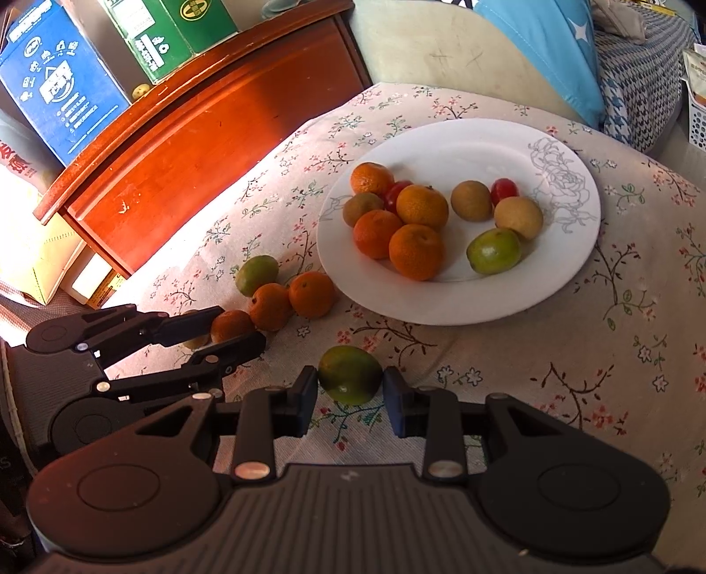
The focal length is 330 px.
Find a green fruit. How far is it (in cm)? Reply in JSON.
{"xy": [349, 373], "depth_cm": 13.6}
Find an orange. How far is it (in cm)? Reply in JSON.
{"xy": [418, 250], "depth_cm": 17.4}
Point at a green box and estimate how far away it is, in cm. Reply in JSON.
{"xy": [172, 43], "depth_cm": 23.9}
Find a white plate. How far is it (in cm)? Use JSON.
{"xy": [445, 154], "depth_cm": 24.9}
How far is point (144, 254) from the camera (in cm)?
37.9
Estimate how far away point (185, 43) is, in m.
0.246
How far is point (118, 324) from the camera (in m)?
0.166
